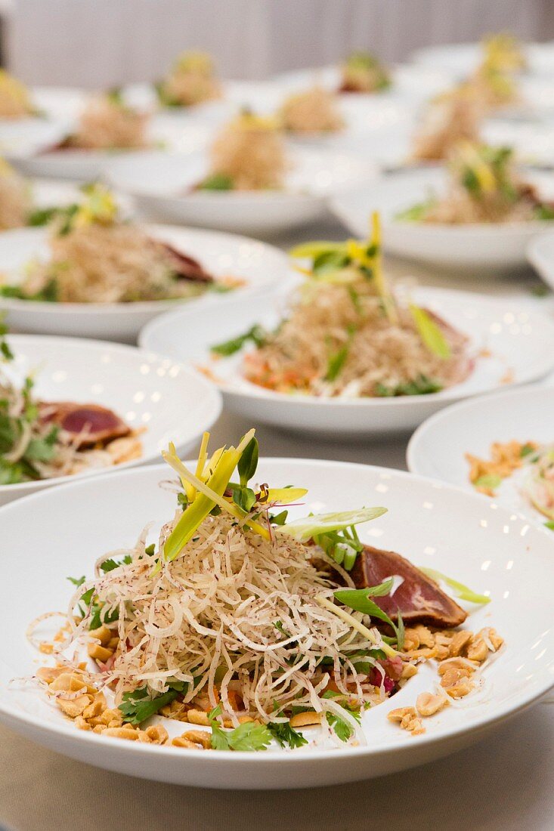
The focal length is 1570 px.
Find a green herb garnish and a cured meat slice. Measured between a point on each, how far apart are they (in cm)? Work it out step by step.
Green herb garnish: pixel (143, 705), depth ≈ 63.5 cm
Cured meat slice: pixel (408, 592), depth ≈ 69.7 cm
Difference in the image plane ≈ 11.9 cm
Depth difference = 69.7 - 63.5 = 6.2 cm
Straight-line distance = sqrt(difference in the image plane^2 + depth difference^2) = sqrt(11.9^2 + 6.2^2) = 13.4 cm
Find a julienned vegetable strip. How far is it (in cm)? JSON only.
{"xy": [355, 624], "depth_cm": 66.2}
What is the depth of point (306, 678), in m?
0.649
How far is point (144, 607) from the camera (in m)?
0.662
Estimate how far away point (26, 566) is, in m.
0.719
